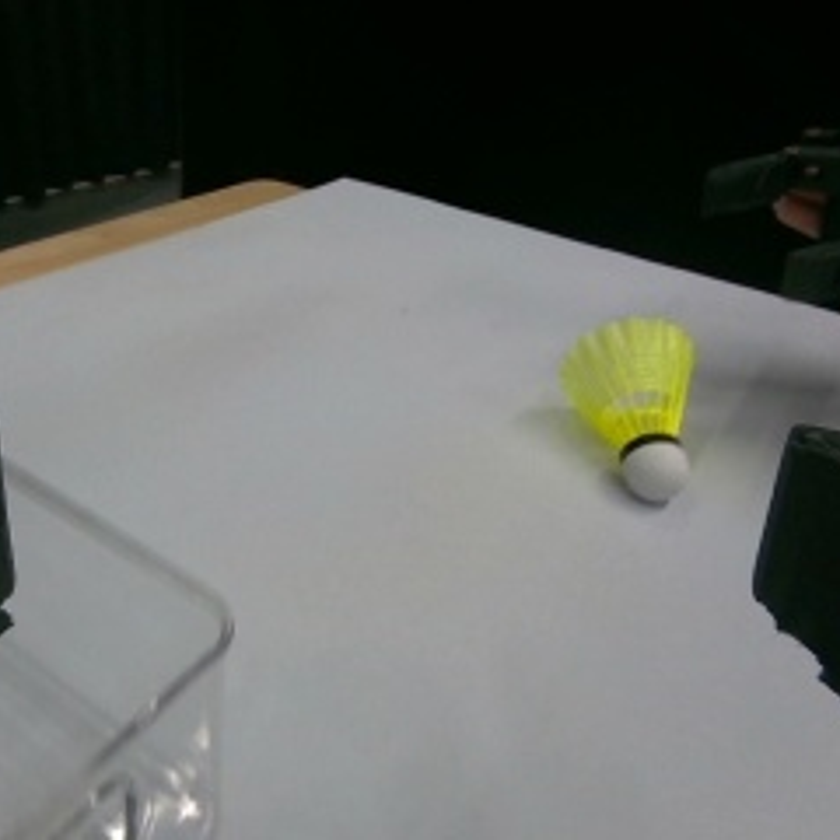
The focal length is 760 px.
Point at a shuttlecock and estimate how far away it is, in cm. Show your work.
Position in the image: (628, 362)
Edge pixels: (573, 405), (685, 411)
Size in the image = √((685 − 573)² + (411 − 405)²) = 112 px
True size ≈ 4.9 cm
Depth = focal length × true size / size in the image = 760 × 4.9 / 112 = 33.3 cm
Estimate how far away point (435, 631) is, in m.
0.27
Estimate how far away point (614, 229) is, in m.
0.81
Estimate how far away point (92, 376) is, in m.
0.39
